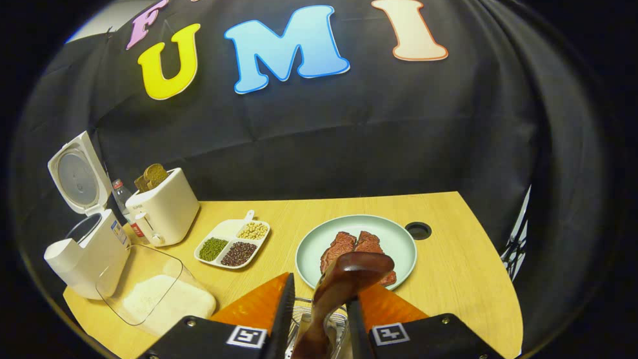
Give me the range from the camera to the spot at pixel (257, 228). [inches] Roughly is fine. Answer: About 17 in
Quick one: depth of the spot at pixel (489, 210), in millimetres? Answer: About 462 mm
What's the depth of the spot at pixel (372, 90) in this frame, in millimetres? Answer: About 476 mm
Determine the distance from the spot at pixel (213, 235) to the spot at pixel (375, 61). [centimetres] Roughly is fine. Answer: About 63 cm
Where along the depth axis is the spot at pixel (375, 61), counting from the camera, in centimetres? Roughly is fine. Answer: About 44 cm
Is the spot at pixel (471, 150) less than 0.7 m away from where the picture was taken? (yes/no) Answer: Yes
